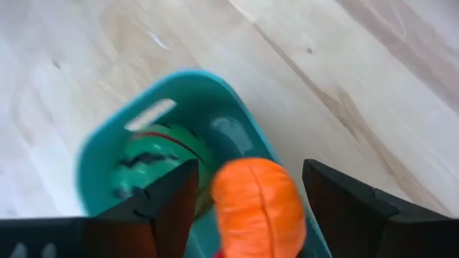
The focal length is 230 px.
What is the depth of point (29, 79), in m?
0.229
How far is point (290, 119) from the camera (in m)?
0.150
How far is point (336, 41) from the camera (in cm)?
14.2
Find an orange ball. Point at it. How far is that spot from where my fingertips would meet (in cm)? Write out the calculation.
Where the fingertips would meet: pixel (252, 171), depth ≈ 11.0 cm
Orange ball: pixel (255, 196), depth ≈ 8.9 cm
Forward = object depth - fingertip depth = 8.9 - 11.0 = -2.1 cm
Right of the fingertips ≈ -0.1 cm
Down from the fingertips ≈ 0.6 cm
Distance = √(forward² + right² + down²) = √((-2.1)² + (-0.1)² + 0.6²) = 2.2 cm
